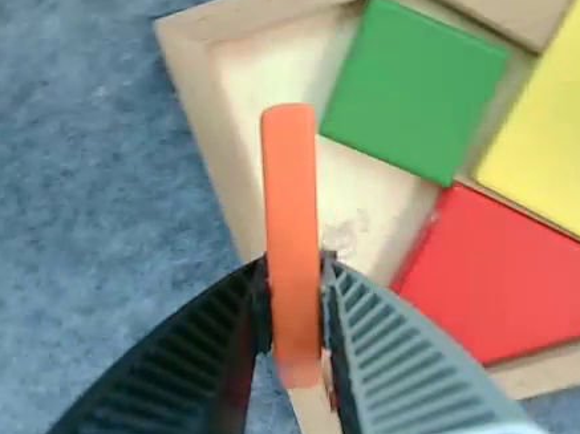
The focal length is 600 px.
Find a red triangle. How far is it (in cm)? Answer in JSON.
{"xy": [514, 287], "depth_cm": 15.1}
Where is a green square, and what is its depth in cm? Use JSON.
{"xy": [416, 81], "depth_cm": 14.0}
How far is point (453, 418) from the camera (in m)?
0.083
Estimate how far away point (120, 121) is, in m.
0.155
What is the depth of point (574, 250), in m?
0.147
